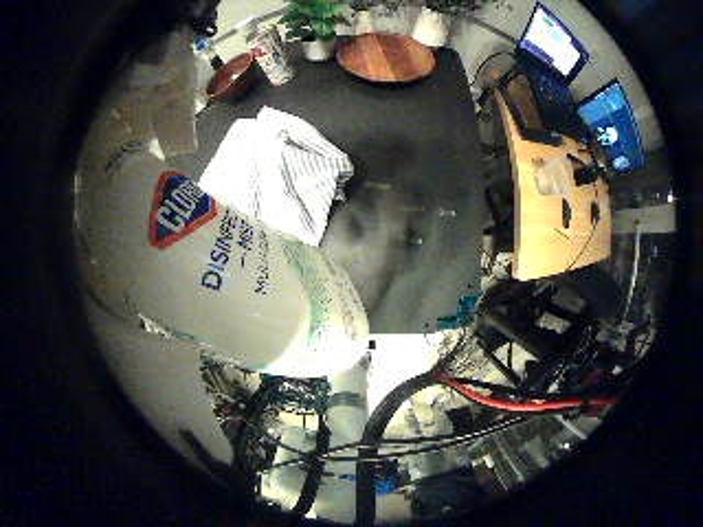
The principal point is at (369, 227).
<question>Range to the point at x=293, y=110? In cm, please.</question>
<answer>34.1 cm</answer>
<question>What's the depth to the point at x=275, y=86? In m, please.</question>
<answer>0.343 m</answer>
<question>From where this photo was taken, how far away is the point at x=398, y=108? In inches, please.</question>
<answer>13.7 in</answer>
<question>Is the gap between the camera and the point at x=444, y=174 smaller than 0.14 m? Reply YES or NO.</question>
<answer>NO</answer>
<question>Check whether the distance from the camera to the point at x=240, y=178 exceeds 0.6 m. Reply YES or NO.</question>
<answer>NO</answer>
